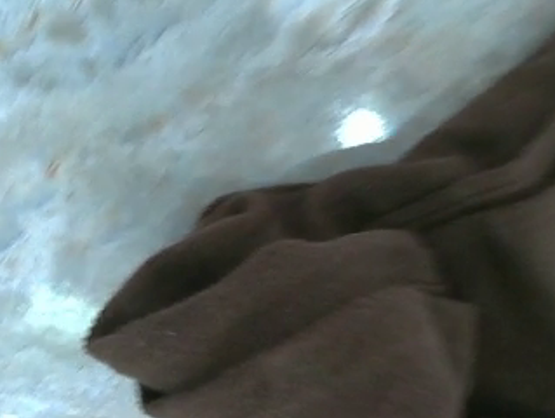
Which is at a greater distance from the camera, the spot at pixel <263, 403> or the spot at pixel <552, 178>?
The spot at pixel <552, 178>.
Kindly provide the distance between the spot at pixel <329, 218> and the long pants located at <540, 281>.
Somewhere around 7 cm.
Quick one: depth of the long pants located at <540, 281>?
Estimated at 20 cm.
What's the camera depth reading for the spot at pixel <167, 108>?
It's about 18 cm away.
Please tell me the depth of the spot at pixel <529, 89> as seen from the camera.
The spot at pixel <529, 89> sits about 20 cm away.
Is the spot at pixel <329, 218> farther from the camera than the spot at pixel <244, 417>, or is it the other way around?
The spot at pixel <329, 218> is deeper.
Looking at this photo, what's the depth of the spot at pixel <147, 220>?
Close to 18 cm.
